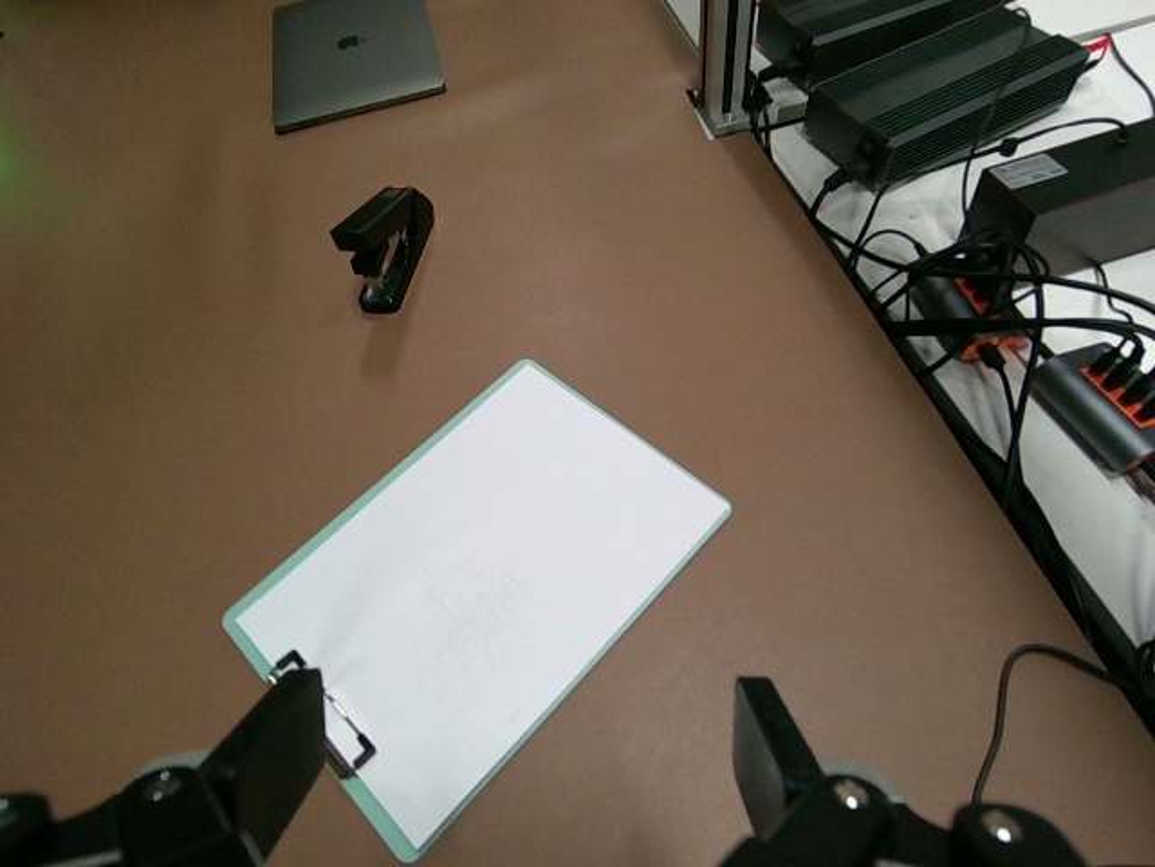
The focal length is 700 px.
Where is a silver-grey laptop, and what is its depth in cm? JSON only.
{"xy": [347, 55], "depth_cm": 89.3}
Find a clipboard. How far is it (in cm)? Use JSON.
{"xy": [452, 605], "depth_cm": 48.3}
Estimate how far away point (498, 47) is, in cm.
88.4
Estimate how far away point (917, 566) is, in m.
0.467
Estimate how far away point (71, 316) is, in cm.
69.2
